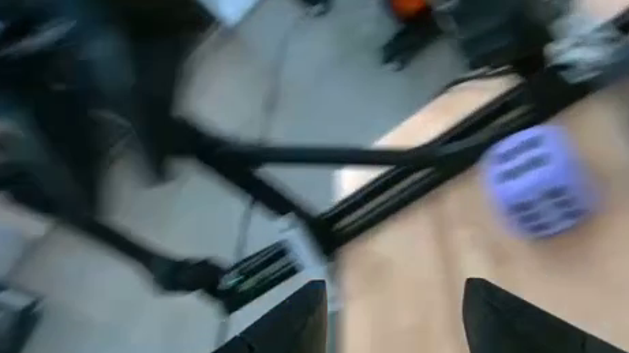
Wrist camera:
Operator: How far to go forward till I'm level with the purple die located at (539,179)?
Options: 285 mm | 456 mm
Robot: 285 mm
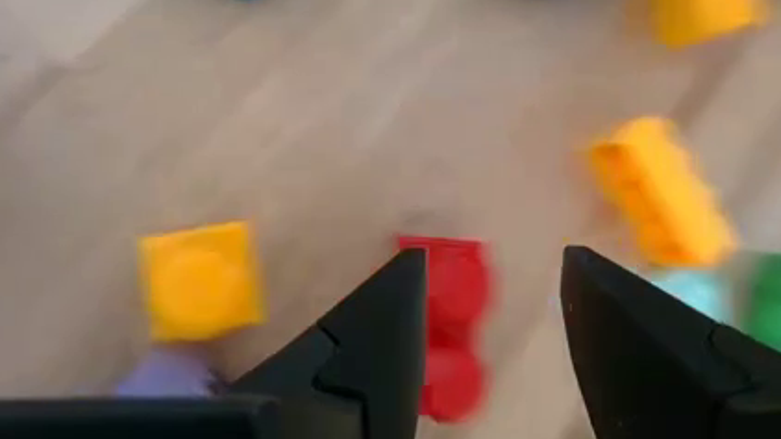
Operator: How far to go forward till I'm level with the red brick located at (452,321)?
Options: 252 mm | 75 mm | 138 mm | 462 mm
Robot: 75 mm
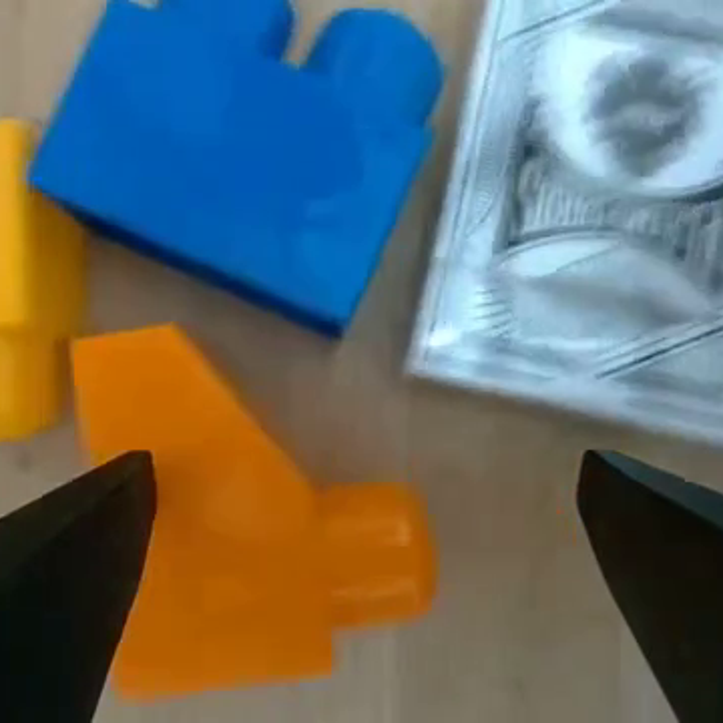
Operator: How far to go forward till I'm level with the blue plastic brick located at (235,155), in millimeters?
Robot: 24 mm
